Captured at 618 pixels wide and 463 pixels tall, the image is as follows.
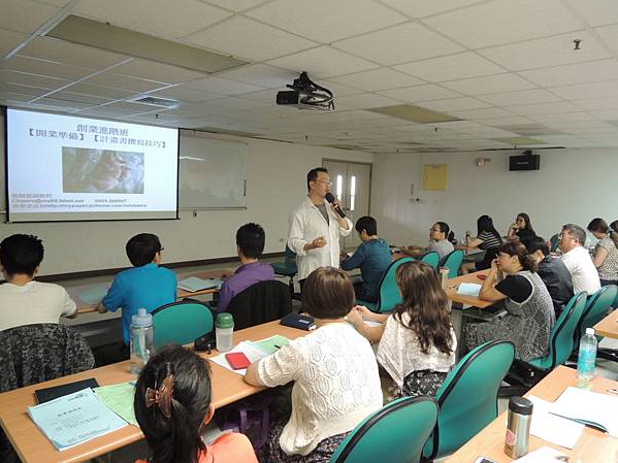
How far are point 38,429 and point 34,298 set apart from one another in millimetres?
938

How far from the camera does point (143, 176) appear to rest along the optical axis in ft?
22.9

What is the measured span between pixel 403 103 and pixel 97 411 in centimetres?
411

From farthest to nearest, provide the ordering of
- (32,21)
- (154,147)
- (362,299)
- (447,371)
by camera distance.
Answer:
(154,147)
(362,299)
(32,21)
(447,371)

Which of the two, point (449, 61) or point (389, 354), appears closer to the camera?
point (389, 354)

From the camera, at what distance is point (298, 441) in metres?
1.57

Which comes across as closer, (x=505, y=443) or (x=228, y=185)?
(x=505, y=443)

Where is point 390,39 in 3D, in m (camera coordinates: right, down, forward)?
(0.51, -1.21, 2.66)

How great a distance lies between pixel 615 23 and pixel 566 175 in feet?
22.7

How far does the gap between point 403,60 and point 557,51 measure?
0.98m

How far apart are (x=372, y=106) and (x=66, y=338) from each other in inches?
155

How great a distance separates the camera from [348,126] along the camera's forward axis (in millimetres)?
6366

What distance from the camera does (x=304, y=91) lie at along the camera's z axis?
343 centimetres

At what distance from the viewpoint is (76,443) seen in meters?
1.32

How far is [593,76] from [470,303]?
200cm

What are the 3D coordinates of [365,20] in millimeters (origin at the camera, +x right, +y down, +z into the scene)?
(319, -1190, 2376)

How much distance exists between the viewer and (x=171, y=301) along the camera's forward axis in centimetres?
274

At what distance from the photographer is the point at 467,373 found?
64.1 inches

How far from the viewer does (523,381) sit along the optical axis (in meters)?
3.25

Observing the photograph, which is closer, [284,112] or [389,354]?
[389,354]

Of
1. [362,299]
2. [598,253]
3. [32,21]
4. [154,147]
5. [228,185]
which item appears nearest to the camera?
[32,21]

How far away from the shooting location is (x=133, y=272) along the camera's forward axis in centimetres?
259

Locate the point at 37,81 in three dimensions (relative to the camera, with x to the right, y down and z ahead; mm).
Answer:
(-2663, -1469, 4143)
